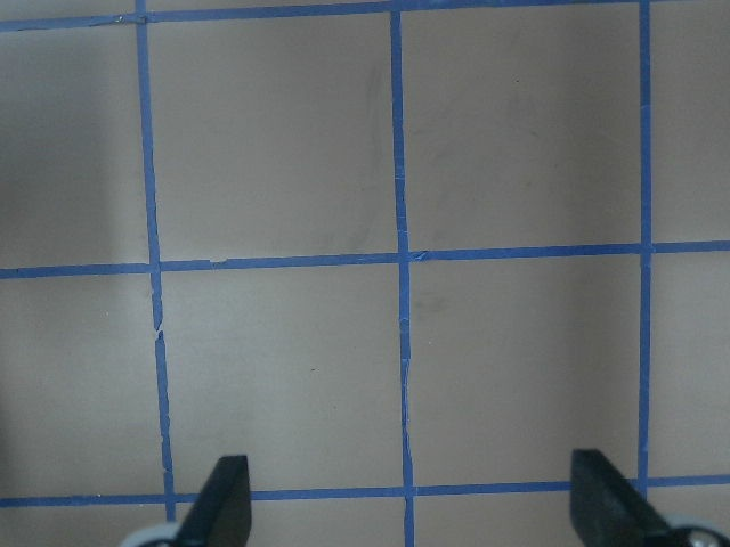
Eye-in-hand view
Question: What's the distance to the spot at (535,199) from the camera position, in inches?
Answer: It's 20 in away.

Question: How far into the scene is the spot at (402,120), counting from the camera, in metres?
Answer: Roughly 0.51 m.

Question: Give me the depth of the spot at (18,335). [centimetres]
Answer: Approximately 53 cm.

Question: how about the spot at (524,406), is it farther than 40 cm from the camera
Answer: yep

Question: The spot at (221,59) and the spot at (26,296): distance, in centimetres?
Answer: I get 30 cm.

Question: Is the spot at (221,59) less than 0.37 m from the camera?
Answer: nope

